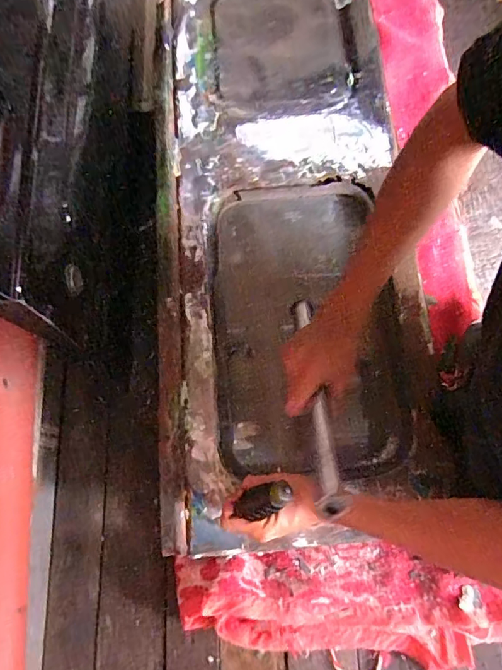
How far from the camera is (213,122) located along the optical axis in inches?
31.55

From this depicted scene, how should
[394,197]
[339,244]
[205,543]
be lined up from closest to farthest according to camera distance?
[394,197]
[205,543]
[339,244]

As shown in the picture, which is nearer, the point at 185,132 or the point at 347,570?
the point at 347,570

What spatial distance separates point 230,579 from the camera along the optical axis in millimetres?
584

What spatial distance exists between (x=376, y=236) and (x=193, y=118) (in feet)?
1.505

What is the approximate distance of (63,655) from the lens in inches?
23.77

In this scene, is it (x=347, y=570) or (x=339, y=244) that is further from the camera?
(x=339, y=244)

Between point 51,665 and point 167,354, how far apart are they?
0.432 meters

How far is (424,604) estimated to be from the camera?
565mm

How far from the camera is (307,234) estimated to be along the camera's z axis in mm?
733

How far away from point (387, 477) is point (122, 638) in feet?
1.367

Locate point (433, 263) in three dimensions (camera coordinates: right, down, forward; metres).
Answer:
(0.300, -0.115, 0.742)

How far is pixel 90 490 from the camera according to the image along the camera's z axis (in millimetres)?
687

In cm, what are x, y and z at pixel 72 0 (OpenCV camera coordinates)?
(-27.8, -52.5, 81.6)

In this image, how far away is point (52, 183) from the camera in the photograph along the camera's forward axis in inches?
29.17

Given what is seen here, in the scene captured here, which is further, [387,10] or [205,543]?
[387,10]

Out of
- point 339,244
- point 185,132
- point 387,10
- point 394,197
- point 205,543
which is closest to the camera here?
point 394,197

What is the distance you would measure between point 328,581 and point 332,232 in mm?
508

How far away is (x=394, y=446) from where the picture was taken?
1.950 feet

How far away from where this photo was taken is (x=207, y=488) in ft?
1.932

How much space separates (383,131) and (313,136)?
4.50 inches

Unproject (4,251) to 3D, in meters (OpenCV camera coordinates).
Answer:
(-0.327, -0.108, 0.668)

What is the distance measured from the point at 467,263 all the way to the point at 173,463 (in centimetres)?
55.1
